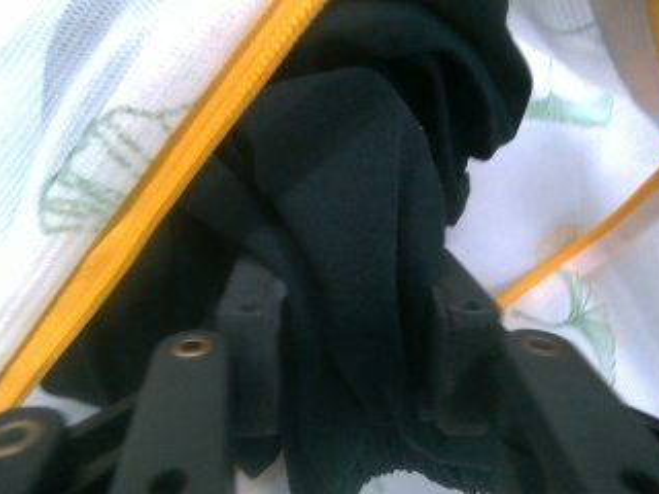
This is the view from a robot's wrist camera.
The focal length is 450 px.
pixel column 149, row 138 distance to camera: 8.1 cm
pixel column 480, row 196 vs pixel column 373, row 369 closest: pixel column 373, row 369
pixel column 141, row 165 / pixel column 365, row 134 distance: 4.3 cm
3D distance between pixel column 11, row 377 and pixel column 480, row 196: 20.2 cm
